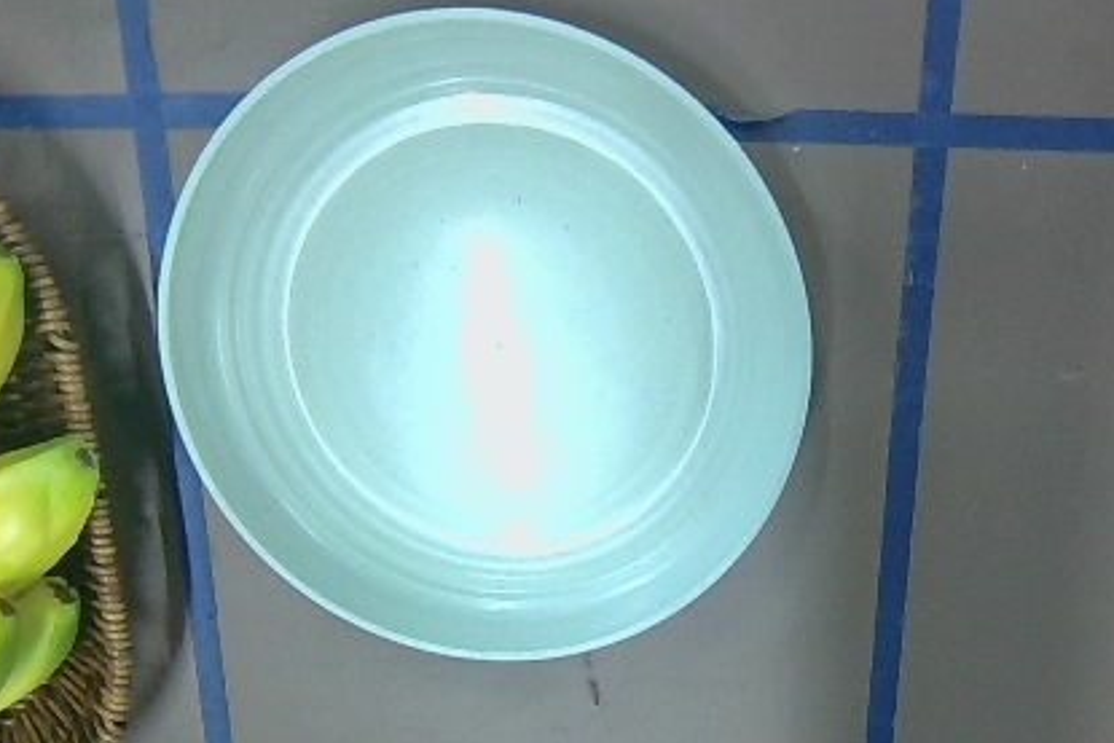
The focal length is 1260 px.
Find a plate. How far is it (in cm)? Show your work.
Location: (487, 317)
Edges: (159, 333), (809, 333)
Span in the image = 809 - 159 = 650 px
Actual span ≈ 19.4 cm
Distance = focal length · actual span / span in the image = 1260 · 19.4 / 650 = 37.6 cm
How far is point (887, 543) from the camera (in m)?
0.419
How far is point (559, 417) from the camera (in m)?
0.401
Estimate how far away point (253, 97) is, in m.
0.352
